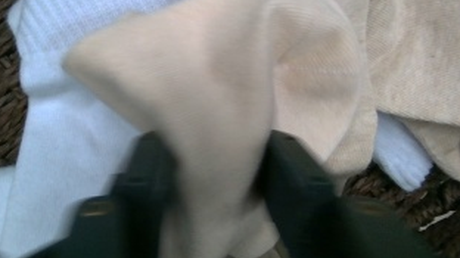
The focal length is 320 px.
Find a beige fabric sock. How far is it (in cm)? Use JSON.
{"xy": [229, 67], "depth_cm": 7.7}
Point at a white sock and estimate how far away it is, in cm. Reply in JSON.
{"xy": [401, 158], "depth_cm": 13.9}
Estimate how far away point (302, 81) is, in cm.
10.6
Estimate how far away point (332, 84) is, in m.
0.11
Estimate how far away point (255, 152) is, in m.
0.08
